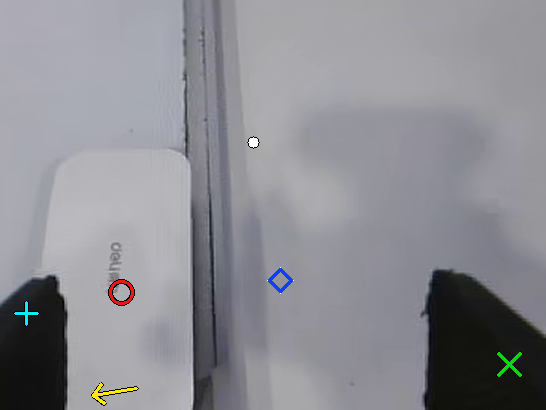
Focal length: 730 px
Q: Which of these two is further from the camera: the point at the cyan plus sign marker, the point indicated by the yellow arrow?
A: The point indicated by the yellow arrow, I'd say.
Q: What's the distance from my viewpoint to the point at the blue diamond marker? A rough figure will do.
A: It's roughly 13 inches from the lens.
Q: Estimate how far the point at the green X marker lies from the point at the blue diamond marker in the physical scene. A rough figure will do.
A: Roughly 10 inches in a straight line.
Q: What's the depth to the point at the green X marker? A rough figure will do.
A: I'd estimate 4 inches.
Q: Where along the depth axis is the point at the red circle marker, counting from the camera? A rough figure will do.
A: Looks like 11 inches.
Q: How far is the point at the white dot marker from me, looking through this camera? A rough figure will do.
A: It's about 15 inches away.
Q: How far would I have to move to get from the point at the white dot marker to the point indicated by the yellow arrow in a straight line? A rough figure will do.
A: roughly 6 inches
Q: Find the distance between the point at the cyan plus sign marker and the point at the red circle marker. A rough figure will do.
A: approx 7 inches
